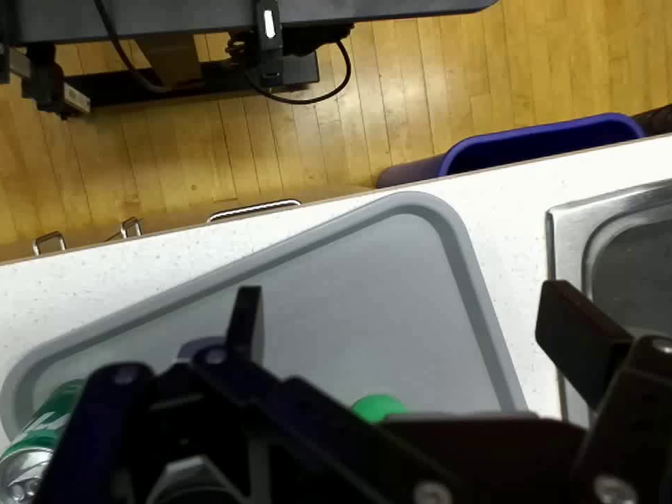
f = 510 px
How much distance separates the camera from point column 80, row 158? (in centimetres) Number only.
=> 117.3
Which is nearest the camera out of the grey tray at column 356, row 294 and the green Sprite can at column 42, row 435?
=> green Sprite can
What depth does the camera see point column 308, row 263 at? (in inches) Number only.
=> 17.4
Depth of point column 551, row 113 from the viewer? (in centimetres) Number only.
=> 142.9
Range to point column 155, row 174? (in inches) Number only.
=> 47.9
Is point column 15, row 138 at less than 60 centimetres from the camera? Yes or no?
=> no
